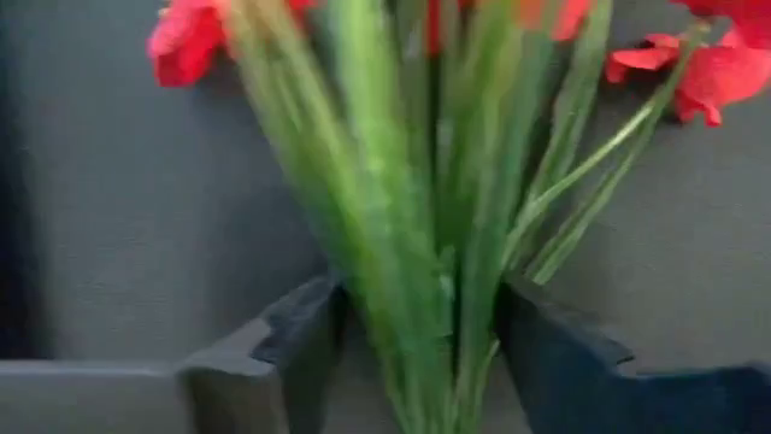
the blossom at (727,76) relative offset (hand frame)	right by 3 in / up by 2 in / back by 0 in
